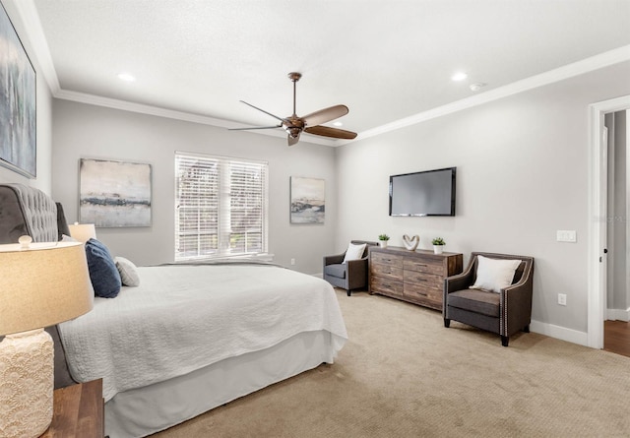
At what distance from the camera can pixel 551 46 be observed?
2826 mm

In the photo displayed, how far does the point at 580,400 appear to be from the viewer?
2.23 meters

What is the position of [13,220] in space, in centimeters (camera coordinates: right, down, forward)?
(-132, 1, 141)

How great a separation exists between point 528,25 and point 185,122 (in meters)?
4.18

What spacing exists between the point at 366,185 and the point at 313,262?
1732 millimetres

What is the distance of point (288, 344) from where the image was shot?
2.44 meters

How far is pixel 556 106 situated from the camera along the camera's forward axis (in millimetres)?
3334

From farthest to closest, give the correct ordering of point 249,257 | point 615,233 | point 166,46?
point 249,257 → point 615,233 → point 166,46

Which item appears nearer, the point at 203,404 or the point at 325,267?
the point at 203,404

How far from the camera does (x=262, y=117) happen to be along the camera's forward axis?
4824 mm

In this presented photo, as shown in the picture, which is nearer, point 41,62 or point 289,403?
point 289,403

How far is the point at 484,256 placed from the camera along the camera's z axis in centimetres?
388

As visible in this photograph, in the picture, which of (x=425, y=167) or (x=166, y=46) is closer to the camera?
(x=166, y=46)

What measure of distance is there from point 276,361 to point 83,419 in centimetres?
145

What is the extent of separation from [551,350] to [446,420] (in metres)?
1.72

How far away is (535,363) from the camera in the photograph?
2.76 meters

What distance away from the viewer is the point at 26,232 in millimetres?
1414

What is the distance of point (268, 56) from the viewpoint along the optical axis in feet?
9.76

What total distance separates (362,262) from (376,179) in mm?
1439

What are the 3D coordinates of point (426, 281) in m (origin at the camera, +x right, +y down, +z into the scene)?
(1.47, 0.82, 4.23)

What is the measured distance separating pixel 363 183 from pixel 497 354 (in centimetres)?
348

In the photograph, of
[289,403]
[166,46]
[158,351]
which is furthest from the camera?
[166,46]

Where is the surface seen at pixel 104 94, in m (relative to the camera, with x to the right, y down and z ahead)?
(-2.59, -1.53, 3.96)
